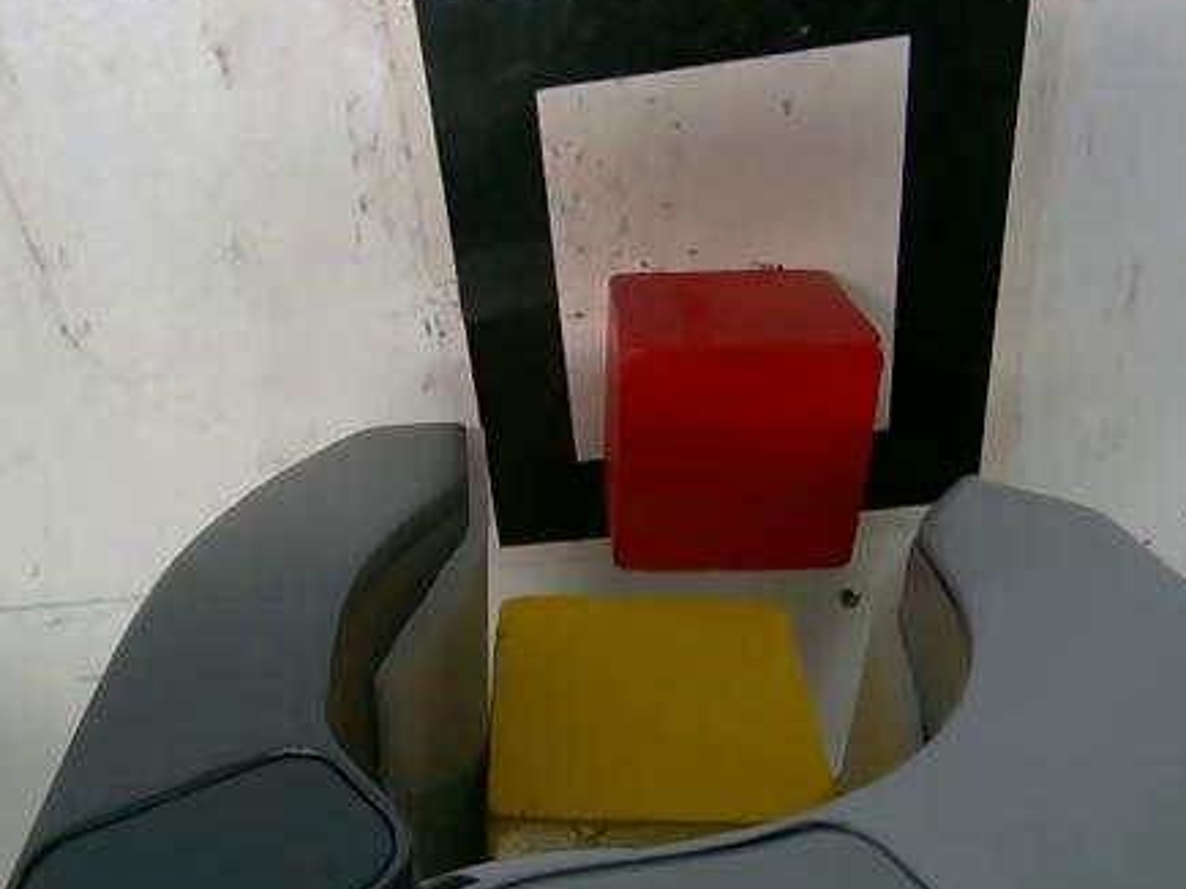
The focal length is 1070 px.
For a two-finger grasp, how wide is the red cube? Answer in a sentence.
The span of the red cube from edge to edge is 1.6 inches.
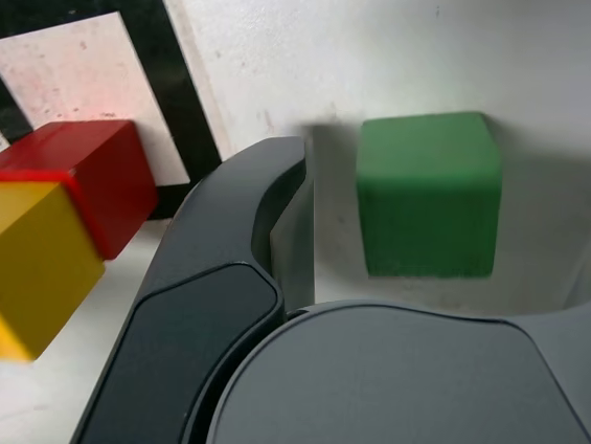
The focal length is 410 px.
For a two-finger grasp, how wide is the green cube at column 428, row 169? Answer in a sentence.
The span of the green cube at column 428, row 169 from edge to edge is 1.5 inches.
